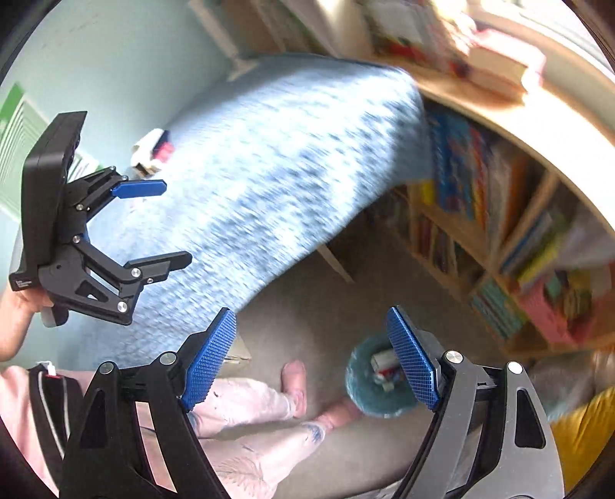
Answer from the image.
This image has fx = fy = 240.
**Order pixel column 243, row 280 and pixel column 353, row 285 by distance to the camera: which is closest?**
pixel column 243, row 280

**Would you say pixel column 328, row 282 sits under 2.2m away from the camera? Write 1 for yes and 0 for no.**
1

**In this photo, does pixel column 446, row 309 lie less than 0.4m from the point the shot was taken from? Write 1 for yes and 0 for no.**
0

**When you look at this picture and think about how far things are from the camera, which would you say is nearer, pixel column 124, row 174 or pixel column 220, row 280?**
pixel column 220, row 280

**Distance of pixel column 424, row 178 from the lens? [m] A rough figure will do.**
approx. 0.37m

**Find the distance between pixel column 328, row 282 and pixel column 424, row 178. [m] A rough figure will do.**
approx. 0.70m

